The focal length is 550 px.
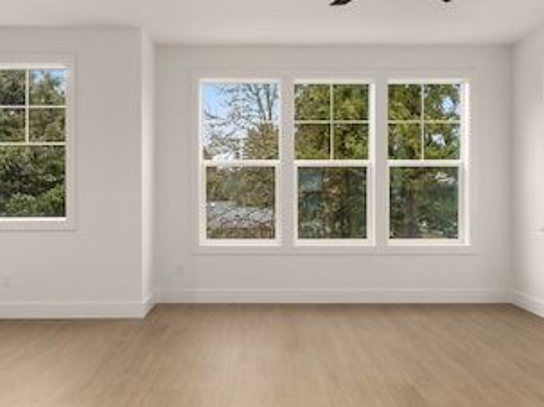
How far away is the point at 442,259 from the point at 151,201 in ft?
10.4

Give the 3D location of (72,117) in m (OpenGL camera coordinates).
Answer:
(-1.91, 0.83, -5.26)

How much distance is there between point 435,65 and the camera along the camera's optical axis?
5.99 metres

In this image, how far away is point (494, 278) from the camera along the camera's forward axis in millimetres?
6004

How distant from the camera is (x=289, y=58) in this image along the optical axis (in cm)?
595

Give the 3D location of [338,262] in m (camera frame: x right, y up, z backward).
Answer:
(0.72, -0.64, -5.97)

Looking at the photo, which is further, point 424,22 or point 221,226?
point 221,226

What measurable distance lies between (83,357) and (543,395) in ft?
10.1

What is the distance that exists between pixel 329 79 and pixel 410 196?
1.57m

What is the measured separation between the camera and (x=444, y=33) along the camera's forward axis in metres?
5.48

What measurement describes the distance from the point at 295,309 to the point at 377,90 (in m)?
2.53

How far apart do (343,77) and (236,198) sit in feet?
5.81

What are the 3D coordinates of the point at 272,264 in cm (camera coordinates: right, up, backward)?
(0, -66, -597)

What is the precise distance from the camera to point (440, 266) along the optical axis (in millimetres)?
5993

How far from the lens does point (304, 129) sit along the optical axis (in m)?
6.10

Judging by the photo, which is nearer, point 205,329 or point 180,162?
point 205,329

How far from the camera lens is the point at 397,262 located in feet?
19.7

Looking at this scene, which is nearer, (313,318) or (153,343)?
(153,343)

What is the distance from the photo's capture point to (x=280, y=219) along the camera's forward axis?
602 centimetres

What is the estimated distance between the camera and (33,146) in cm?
542

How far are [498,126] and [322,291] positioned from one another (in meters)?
2.64
